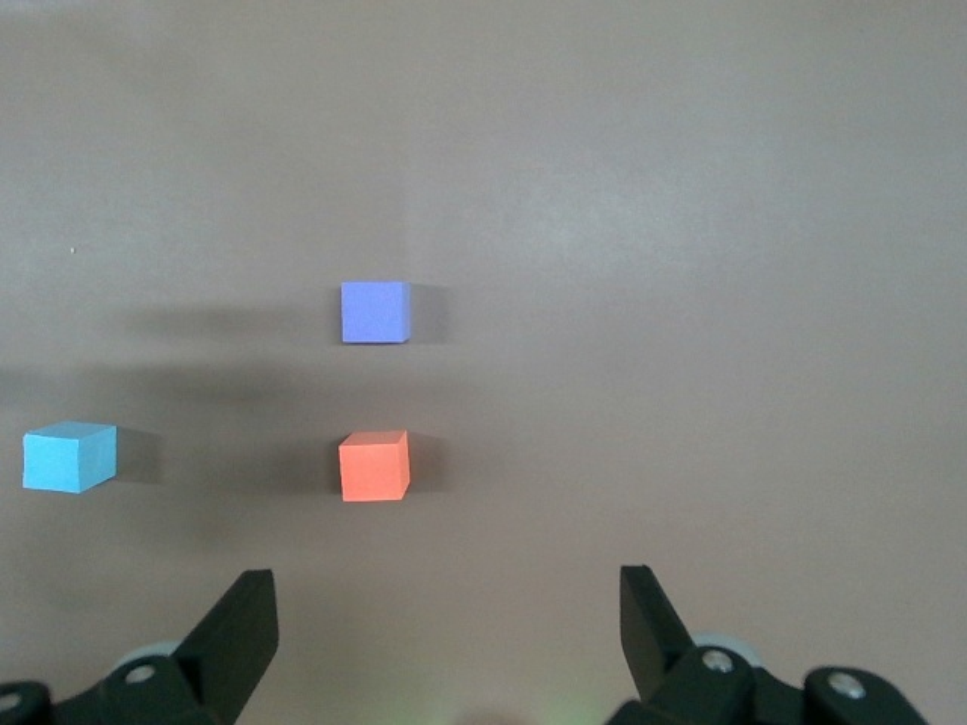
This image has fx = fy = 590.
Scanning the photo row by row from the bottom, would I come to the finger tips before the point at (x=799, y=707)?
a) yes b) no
b
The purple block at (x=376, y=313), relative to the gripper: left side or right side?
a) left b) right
a
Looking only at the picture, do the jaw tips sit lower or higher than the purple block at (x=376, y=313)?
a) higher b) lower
b
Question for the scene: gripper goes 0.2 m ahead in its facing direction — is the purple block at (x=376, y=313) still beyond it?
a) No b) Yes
b
